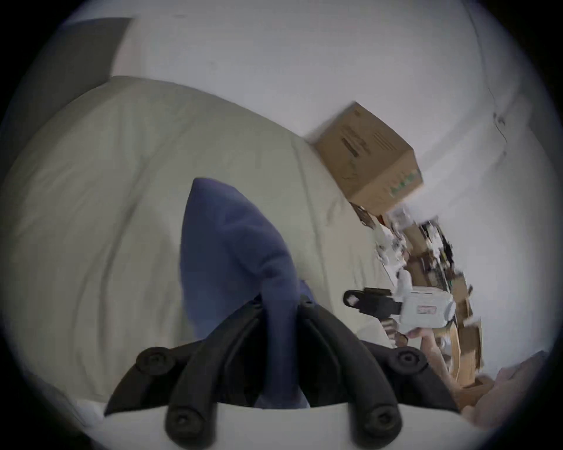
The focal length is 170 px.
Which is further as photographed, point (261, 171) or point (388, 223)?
point (388, 223)

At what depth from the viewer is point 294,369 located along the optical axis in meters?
0.070

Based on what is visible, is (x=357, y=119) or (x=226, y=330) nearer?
(x=226, y=330)

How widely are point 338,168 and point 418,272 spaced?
3.867 ft

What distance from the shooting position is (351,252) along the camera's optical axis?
60.1 centimetres

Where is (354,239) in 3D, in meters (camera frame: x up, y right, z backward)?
(-0.061, 0.311, -0.676)

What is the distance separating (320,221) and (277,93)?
836 millimetres

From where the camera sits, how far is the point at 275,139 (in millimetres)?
806

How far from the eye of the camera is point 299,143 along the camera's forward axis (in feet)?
3.413

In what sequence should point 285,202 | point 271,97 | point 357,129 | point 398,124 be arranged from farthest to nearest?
point 398,124, point 357,129, point 271,97, point 285,202

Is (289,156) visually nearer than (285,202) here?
No

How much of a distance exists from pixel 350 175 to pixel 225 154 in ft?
2.472

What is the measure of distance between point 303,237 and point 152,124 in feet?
1.955

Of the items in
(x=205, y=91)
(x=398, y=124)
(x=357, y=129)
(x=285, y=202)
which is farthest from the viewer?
(x=398, y=124)

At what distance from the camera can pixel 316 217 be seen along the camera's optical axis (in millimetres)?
580

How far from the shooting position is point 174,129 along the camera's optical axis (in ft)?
1.313

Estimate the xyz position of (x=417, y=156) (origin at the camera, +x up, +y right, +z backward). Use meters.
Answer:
(0.843, 1.641, -1.467)

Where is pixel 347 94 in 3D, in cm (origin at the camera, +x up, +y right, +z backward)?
(91.7, 46.1, -87.0)

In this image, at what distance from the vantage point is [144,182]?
0.262 meters

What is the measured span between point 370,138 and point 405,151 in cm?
24.7

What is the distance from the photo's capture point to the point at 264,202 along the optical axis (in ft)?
1.489

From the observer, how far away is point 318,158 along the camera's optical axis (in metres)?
1.074

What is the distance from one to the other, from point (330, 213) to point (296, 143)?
0.591 meters
